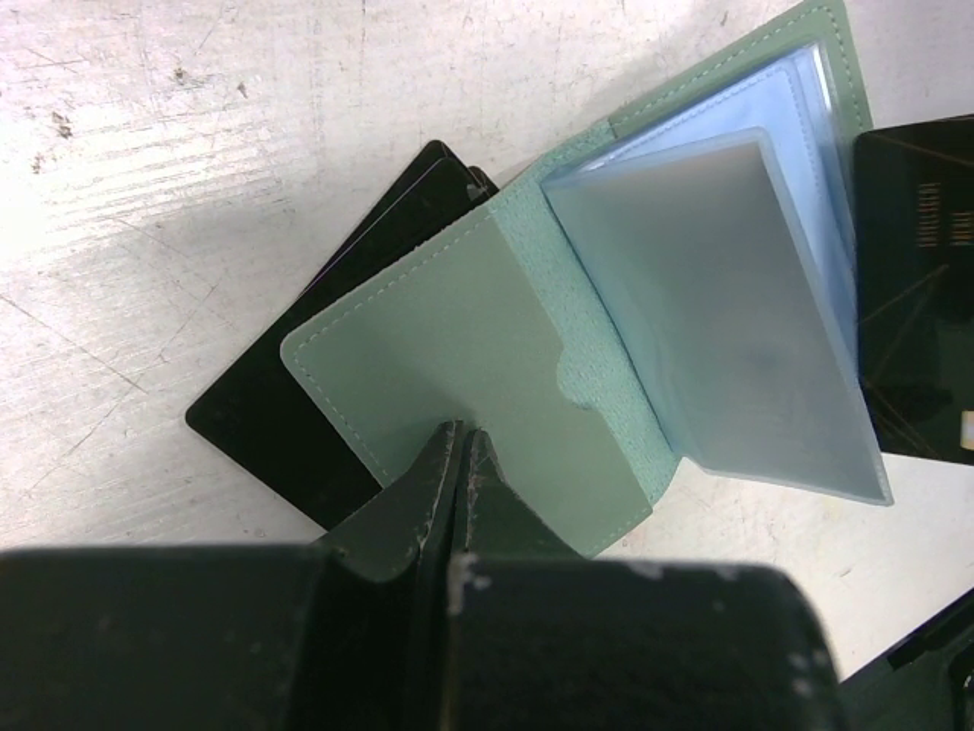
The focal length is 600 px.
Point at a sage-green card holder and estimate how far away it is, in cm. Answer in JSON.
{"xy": [484, 328], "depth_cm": 14.6}
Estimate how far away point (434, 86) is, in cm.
13.9
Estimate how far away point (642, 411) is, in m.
0.167
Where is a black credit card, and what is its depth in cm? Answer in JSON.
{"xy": [915, 168], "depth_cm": 13.0}
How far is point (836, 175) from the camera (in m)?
0.137
